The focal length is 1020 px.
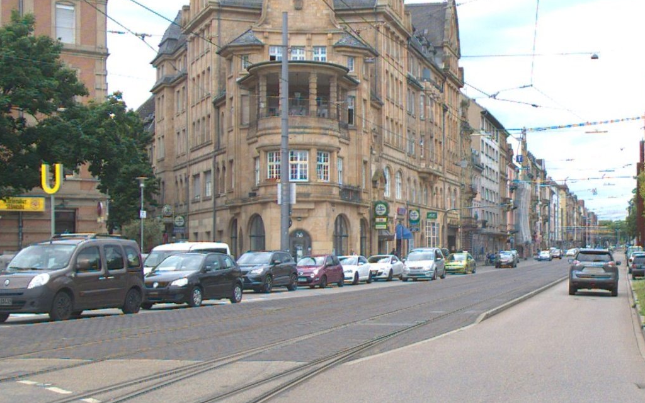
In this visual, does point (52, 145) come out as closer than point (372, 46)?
Yes

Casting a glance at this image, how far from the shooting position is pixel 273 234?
62.4 meters

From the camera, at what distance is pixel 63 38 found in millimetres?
57748

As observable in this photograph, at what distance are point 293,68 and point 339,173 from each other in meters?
8.56

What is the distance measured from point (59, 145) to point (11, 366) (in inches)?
1383

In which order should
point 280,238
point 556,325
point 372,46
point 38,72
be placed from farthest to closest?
1. point 372,46
2. point 280,238
3. point 38,72
4. point 556,325

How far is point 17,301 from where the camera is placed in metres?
21.4

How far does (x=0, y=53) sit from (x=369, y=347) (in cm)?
3481

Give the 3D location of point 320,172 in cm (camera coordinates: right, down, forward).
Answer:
(-11, -167, 6277)

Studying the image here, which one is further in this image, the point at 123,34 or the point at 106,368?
the point at 123,34

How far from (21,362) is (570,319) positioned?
1322 centimetres

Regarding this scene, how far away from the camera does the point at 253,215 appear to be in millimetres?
66271

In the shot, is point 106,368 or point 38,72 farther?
point 38,72

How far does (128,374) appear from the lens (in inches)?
493

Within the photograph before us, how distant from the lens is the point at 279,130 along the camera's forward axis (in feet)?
204

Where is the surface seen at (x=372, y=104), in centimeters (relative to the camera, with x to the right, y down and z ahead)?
(374, -683, 7579)

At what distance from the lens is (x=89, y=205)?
57.8m

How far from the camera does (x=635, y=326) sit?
20823mm

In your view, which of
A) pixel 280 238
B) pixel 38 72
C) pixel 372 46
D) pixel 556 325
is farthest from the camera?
pixel 372 46

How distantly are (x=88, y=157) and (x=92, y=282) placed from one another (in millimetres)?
27939

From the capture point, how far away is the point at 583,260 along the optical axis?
36167 mm

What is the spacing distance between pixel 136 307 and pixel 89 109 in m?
27.1

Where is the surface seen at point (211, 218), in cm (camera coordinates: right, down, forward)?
(-829, 123, 7830)
